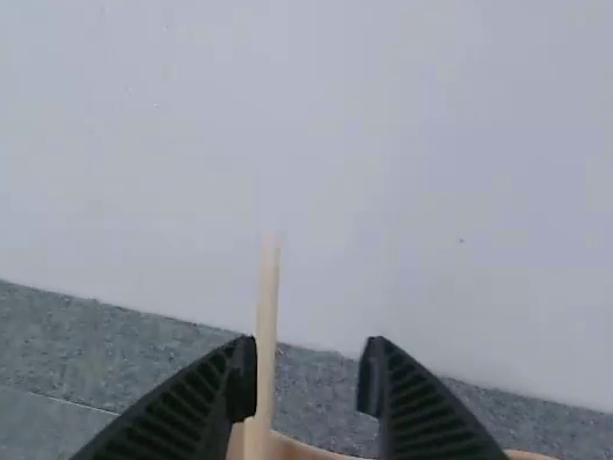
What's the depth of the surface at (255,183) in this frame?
16.0 inches

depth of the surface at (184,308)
18.5 inches

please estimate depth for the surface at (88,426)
13.6 inches

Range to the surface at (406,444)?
3.5 inches

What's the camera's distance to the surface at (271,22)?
13.9 inches

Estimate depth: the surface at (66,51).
15.0 inches

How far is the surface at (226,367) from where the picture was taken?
4.4 inches

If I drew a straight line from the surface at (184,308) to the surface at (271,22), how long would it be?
10.0 inches

